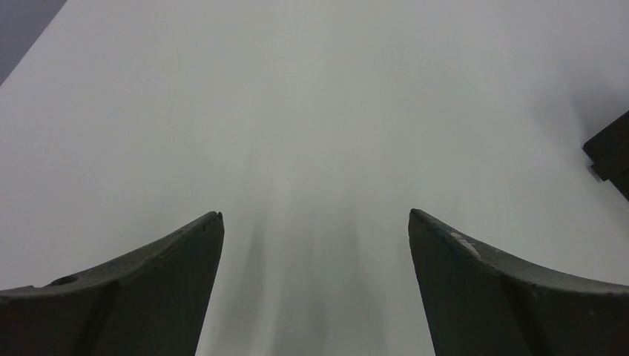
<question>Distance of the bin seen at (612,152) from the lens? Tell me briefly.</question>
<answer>225 mm or so.</answer>
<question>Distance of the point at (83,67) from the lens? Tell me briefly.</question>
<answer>266 mm or so.</answer>
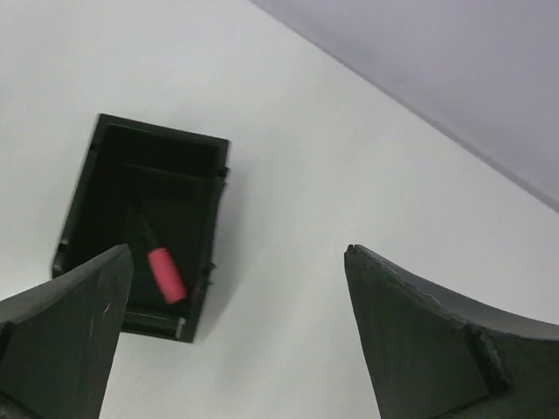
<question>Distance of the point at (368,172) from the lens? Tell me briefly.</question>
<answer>461 mm or so.</answer>
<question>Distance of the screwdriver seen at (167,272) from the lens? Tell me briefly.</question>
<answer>337 mm or so.</answer>
